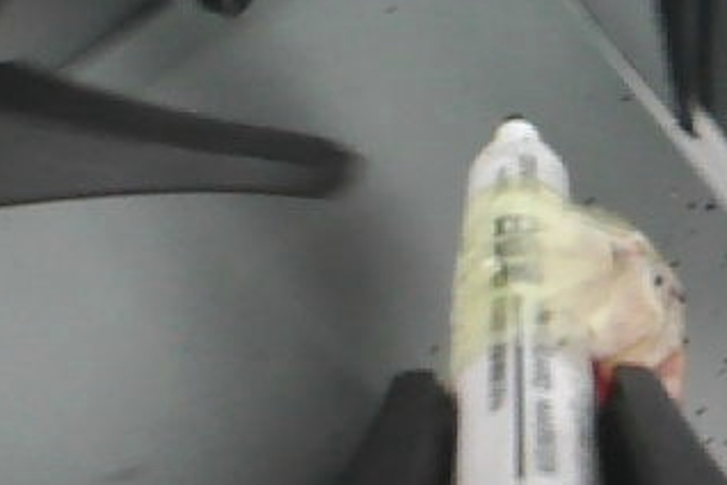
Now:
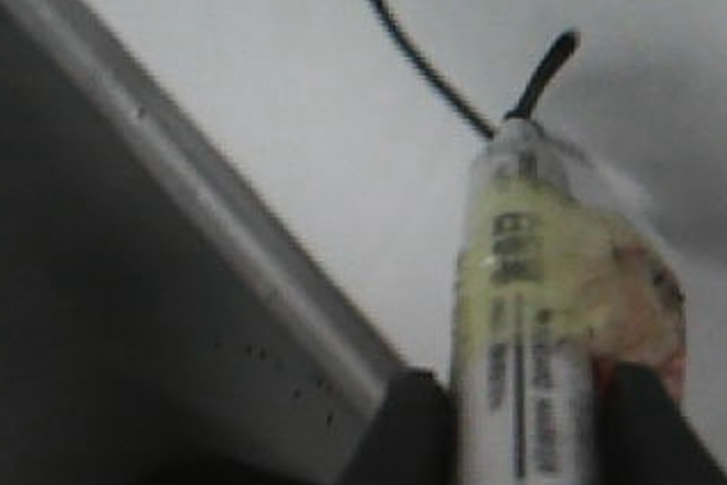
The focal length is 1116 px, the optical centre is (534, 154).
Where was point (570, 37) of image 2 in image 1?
out of view
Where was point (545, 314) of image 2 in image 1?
moved
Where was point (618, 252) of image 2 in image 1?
moved
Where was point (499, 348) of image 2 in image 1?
moved
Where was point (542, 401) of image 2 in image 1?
moved
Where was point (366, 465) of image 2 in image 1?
on the gripper
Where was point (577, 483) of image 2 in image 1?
moved
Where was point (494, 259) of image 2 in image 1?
moved
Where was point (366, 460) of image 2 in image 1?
on the gripper
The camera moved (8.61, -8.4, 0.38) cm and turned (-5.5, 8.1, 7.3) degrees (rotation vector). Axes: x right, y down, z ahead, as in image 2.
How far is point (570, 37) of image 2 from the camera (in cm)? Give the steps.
In image 1: out of view, so can't triangulate
Depth ≈ 18.4 cm
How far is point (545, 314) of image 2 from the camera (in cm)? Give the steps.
In image 1: it moved, so can't triangulate
Depth ≈ 11.1 cm
